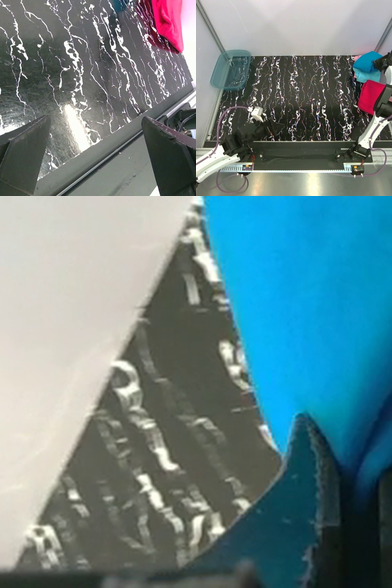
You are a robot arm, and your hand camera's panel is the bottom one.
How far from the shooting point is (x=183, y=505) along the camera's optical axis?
51.6cm

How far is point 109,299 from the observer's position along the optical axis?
49.4cm

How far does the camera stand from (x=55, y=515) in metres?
0.671

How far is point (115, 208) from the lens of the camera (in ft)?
1.407

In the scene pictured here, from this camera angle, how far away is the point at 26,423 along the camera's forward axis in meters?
0.567

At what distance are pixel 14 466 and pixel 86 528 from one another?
0.073 metres

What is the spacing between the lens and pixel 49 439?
1.976ft

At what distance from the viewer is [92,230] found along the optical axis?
434 mm

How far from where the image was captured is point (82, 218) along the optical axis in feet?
1.388

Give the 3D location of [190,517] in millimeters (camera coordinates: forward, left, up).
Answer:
(511, 1, -80)

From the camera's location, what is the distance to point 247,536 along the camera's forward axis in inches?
3.56

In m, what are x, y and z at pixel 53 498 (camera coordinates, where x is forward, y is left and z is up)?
(0.669, 0.111, -0.085)

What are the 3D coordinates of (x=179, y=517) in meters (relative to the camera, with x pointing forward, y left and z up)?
(0.522, 0.008, -0.082)
